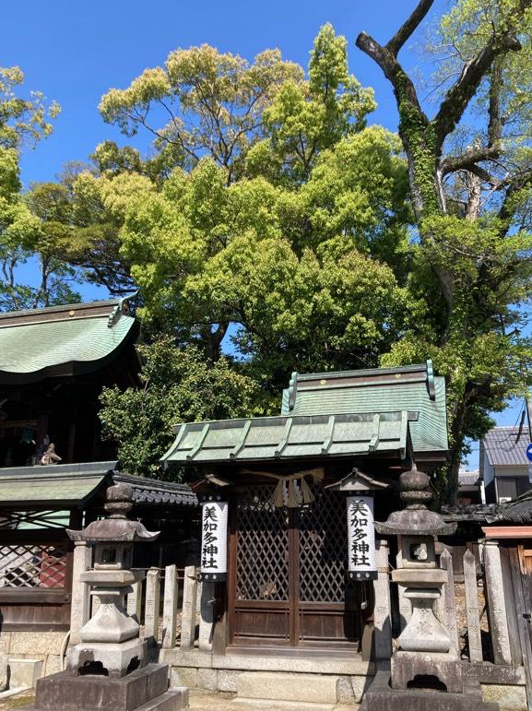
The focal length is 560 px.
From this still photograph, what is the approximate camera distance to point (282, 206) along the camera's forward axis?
21.6m

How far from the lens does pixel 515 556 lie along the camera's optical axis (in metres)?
7.73

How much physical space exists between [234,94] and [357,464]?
981 inches

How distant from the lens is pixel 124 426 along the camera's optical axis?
1564 centimetres

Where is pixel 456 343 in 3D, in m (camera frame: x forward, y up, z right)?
(17.62, 0.38, 5.99)

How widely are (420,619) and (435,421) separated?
7.19 meters

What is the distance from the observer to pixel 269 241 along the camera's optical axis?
66.6 feet

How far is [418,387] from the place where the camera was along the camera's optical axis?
1415 cm

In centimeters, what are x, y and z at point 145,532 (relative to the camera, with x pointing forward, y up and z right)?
(803, -251, -171)

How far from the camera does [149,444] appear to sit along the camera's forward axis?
15.7 metres

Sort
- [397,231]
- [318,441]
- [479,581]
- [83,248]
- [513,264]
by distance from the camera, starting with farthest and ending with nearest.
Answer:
[83,248], [397,231], [513,264], [479,581], [318,441]

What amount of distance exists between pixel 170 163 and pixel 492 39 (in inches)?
638

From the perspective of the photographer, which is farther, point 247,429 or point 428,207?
point 428,207

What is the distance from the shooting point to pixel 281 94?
24.2m

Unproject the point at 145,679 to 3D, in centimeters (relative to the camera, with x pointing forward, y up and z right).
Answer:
(722, -413, -154)

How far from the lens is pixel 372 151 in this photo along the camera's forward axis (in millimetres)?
21666

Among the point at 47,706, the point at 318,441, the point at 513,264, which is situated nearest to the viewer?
the point at 47,706

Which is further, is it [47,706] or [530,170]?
[530,170]

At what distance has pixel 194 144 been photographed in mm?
29143

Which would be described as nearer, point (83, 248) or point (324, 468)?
point (324, 468)

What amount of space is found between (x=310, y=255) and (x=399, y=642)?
50.3 feet

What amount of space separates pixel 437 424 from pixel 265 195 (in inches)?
493

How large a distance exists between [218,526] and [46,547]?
3.54 meters
